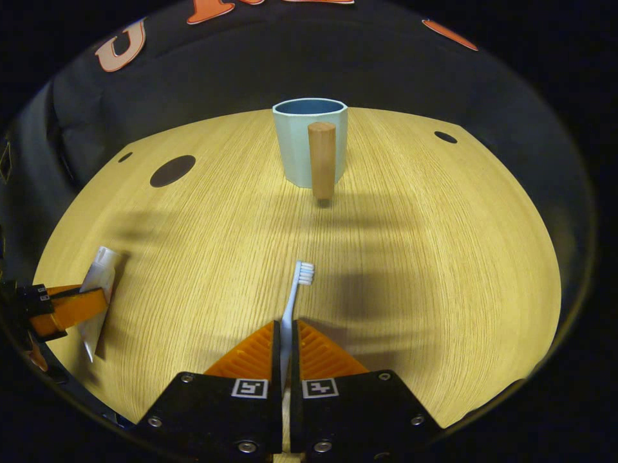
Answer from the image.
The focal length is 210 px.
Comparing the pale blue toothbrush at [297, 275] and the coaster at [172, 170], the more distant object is the coaster.
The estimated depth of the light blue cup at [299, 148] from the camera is 18.2 centimetres.
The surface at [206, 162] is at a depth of 27.7 centimetres.
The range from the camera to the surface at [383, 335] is 12.9 centimetres.
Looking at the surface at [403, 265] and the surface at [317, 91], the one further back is the surface at [317, 91].
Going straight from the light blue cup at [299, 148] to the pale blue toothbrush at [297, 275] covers 13.1 centimetres.
